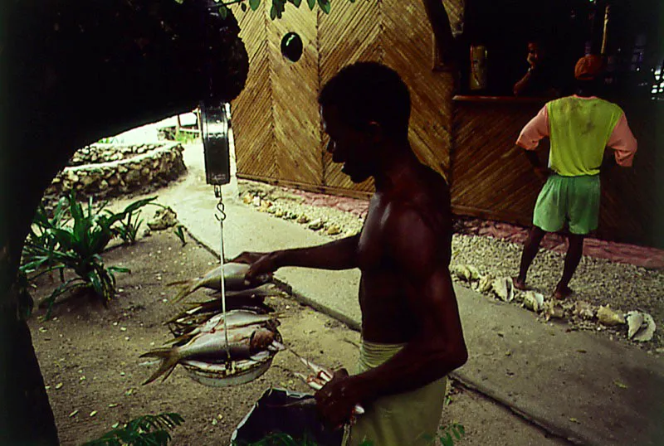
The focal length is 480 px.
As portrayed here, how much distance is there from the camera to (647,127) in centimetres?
534

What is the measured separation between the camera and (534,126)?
4.30 meters

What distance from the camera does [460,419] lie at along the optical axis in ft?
10.2

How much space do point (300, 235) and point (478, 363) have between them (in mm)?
3526

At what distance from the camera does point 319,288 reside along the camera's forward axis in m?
4.98

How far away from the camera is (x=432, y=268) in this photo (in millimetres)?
1375

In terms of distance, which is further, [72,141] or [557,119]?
[557,119]

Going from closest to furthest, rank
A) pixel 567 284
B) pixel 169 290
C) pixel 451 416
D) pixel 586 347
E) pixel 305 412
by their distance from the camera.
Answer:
pixel 305 412 < pixel 451 416 < pixel 586 347 < pixel 567 284 < pixel 169 290

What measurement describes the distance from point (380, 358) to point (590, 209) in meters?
3.43

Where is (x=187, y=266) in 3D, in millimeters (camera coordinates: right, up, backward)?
(-1820, -548, -5988)

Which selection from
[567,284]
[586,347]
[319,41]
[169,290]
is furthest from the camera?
[319,41]

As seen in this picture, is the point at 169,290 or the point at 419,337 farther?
the point at 169,290

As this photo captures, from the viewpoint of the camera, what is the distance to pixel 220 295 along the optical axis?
6.18 feet

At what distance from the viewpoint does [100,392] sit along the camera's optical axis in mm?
3572

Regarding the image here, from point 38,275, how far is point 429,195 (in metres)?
5.19

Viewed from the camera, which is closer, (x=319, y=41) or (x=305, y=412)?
(x=305, y=412)

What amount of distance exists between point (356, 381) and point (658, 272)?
4.89m

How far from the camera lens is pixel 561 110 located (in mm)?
4145

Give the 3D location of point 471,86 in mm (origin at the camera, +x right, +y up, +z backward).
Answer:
(1885, 1851, -6461)

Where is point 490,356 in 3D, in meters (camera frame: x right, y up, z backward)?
(1.22, -1.03, -3.68)

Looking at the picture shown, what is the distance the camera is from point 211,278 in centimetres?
181

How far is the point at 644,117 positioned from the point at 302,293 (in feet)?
14.0

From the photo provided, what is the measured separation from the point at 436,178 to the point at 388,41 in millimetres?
5786
